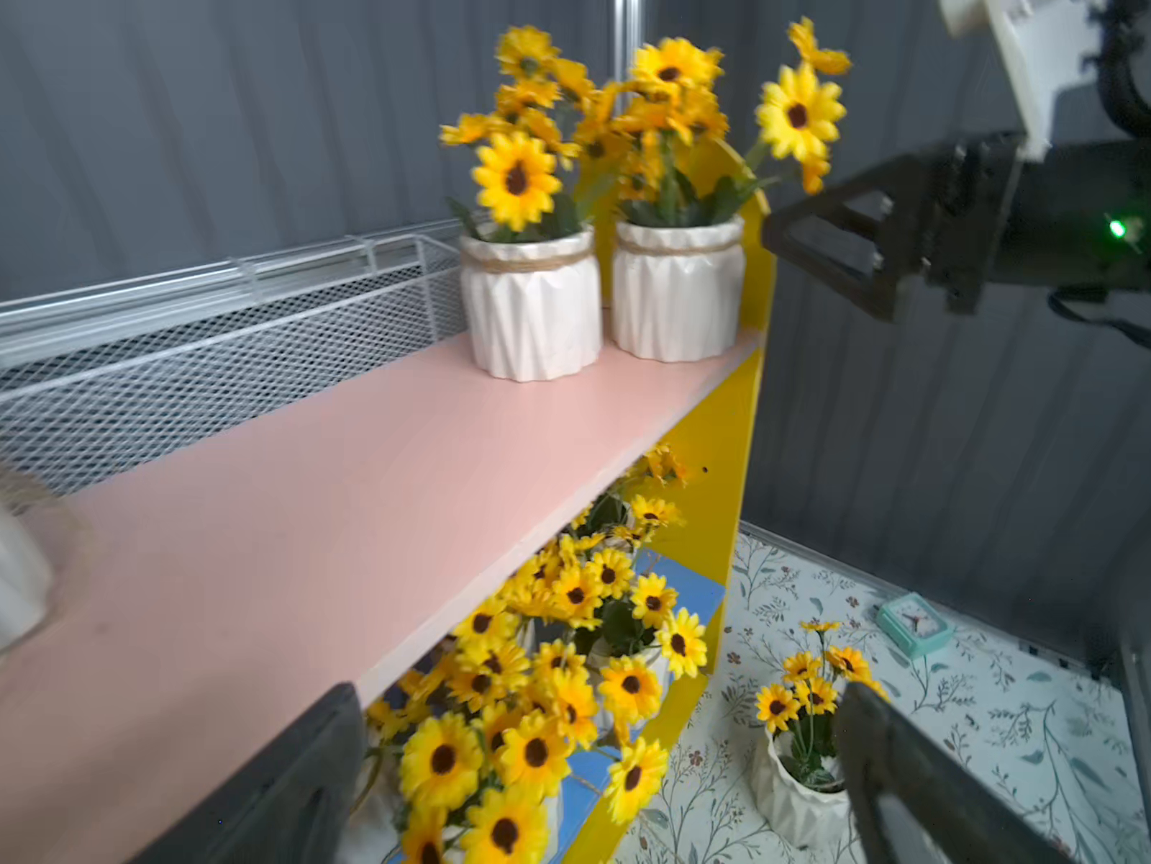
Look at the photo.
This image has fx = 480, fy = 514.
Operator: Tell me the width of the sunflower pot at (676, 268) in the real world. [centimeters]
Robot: About 8.5 centimeters across.
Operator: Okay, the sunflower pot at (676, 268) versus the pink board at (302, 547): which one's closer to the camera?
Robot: It's the pink board.
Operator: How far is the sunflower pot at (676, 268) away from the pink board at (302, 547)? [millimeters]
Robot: They're about 243 millimeters apart.
